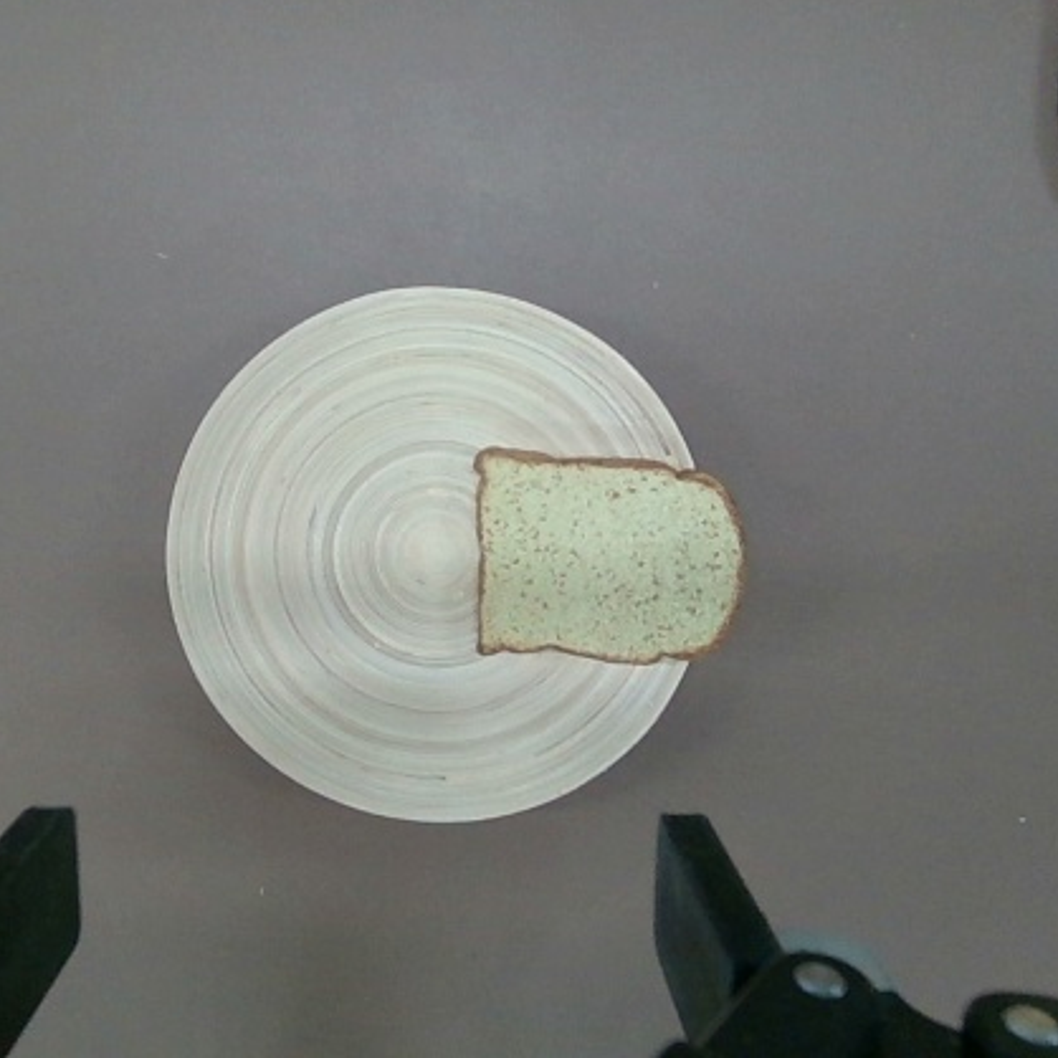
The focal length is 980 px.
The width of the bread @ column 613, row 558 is 13.8cm.
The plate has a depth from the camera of 56.3cm.
